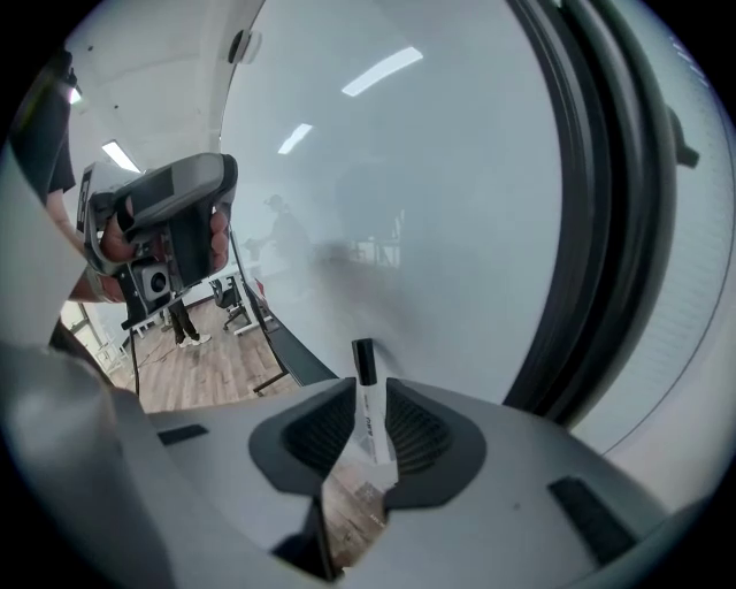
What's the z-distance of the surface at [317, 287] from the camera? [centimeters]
19.9 centimeters or so.
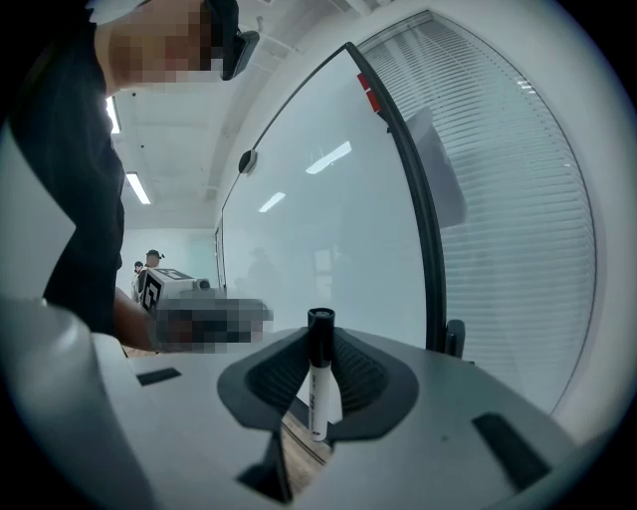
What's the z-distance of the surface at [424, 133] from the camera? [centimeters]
13.1 centimeters or so.
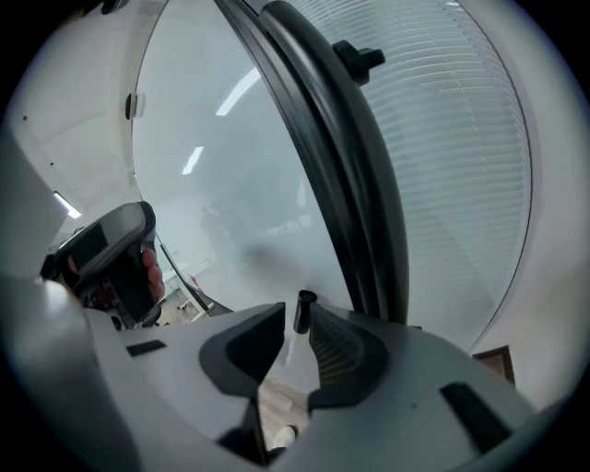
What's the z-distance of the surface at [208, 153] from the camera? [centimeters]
12.0 centimeters or so.
